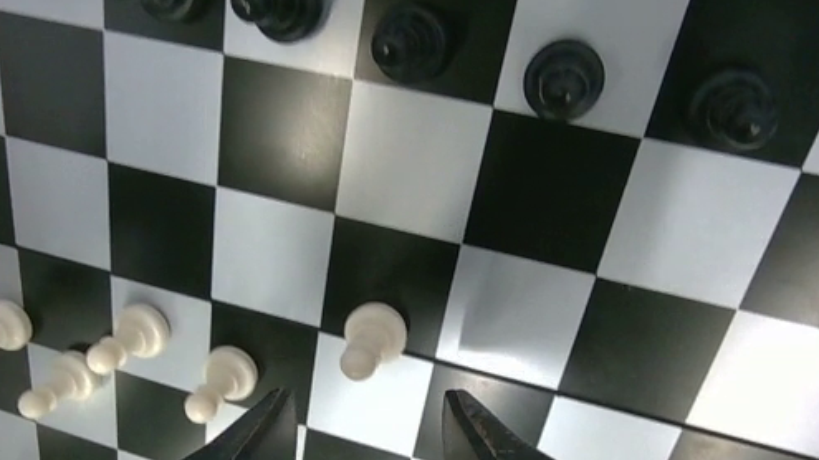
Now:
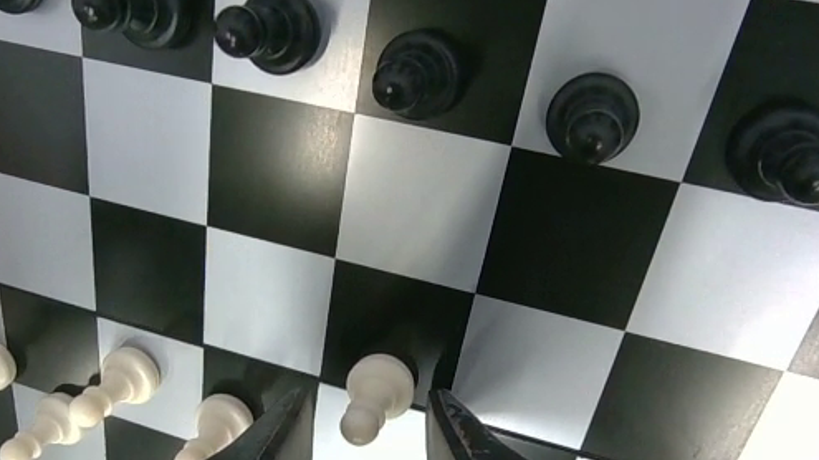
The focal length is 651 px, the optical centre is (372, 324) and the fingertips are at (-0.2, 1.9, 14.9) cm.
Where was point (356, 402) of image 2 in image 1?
[354, 343]
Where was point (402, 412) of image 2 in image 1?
[396, 357]
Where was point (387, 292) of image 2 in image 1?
[382, 244]
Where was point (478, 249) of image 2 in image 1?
[464, 202]
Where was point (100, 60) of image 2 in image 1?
[120, 32]
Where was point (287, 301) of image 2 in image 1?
[290, 257]
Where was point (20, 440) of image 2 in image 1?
[37, 392]
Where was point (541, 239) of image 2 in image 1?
[520, 192]
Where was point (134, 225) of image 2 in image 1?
[149, 188]
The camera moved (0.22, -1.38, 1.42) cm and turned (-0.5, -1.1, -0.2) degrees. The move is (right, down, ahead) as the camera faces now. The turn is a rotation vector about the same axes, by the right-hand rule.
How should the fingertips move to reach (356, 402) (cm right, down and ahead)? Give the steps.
In image 1: (354, 343)
Lens distortion: small
Without the rotation = (354, 343) rotated by (0.5, 1.1, 0.2) degrees = (366, 337)
Shift in y = 337 - 402 = -65 px
Pixels from centre = 337 - 324 = 13 px
Depth = (focal length · move down - pixels from centre · move ahead) / shift = (651 · (-1.38) - 13 · 1.42) / (-65) = (-898.38 - 18.46) / (-65) = -916.84 / (-65) = 14.1 cm
Right of the camera = (x - centre x) · depth / focal length = (356 - 372) · 14.1 / 651 = -0.3 cm
Down from the camera = (y - centre y) · depth / focal length = (402 - 324) · 14.1 / 651 = 1.7 cm
Offset = (right, down, depth) - fingertips = (-0.3, 1.7, 14.1) - (-0.2, 1.9, 14.9) = (-0.1, -0.2, -0.8) cm
Between the fingers? yes
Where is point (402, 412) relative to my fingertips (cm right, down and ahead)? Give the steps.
In image 1: (396, 357)
Lens distortion: small
Without the rotation = (396, 357) rotated by (0.5, 1.1, 0.2) degrees = (408, 351)
Shift in y = 351 - 412 = -61 px
Pixels from centre = 351 - 324 = 27 px
Depth = (focal length · move down - pixels from centre · move ahead) / shift = (651 · (-1.38) - 27 · 1.42) / (-61) = (-898.38 - 38.34) / (-61) = -936.72 / (-61) = 15.4 cm
Right of the camera = (x - centre x) · depth / focal length = (402 - 372) · 15.4 / 651 = 0.7 cm
Down from the camera = (y - centre y) · depth / focal length = (412 - 324) · 15.4 / 651 = 2.1 cm
Offset = (right, down, depth) - fingertips = (0.7, 2.1, 15.4) - (-0.2, 1.9, 14.9) = (0.9, 0.2, 0.5) cm
Between the fingers? yes
